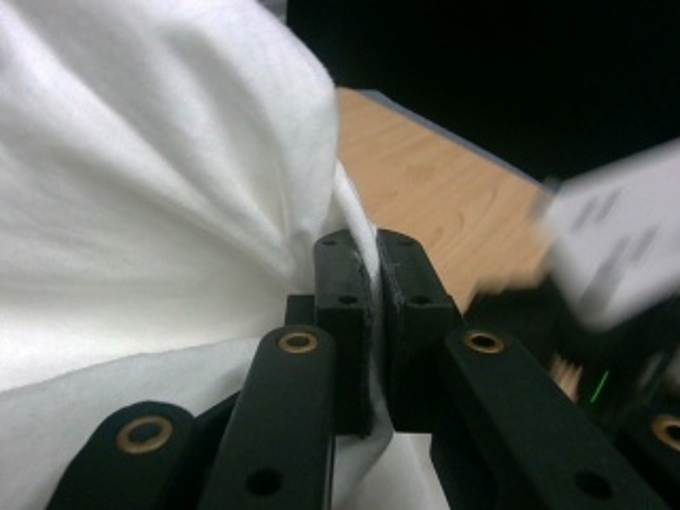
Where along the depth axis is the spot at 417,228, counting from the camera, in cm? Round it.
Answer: 40
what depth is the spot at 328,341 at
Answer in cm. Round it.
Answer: 7
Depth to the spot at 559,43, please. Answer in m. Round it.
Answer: 0.95
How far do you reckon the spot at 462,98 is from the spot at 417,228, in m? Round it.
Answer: 0.86
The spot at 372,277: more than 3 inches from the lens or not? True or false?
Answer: true
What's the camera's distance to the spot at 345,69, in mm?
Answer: 1360
